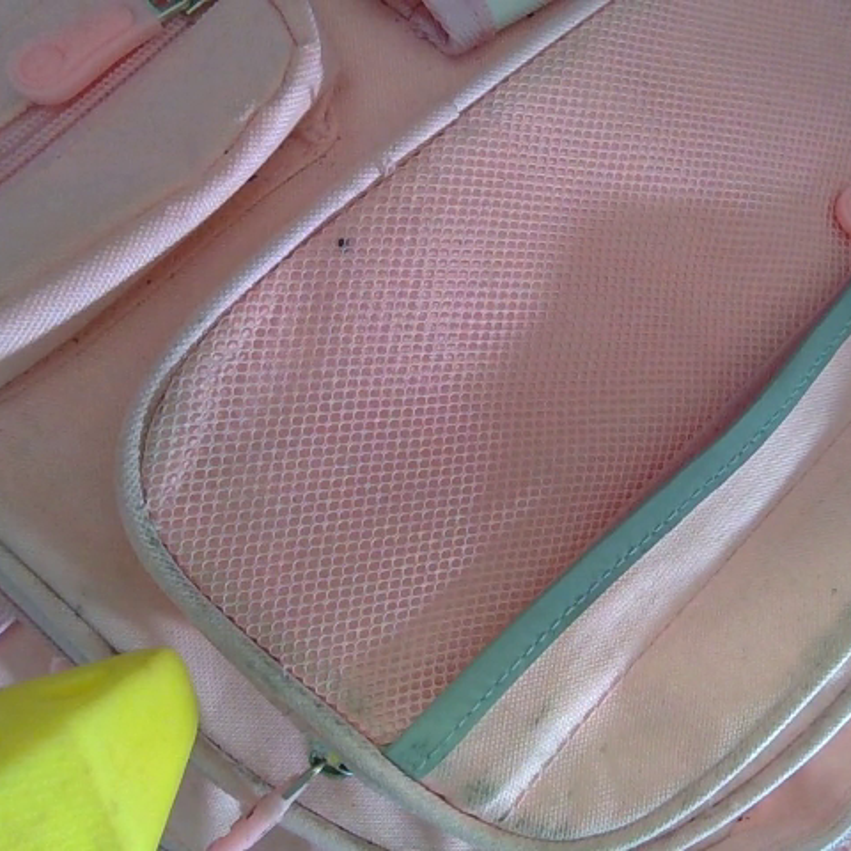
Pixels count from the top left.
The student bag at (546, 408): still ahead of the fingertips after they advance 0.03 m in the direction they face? Yep.
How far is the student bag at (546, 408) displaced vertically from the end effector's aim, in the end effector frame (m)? 0.011 up
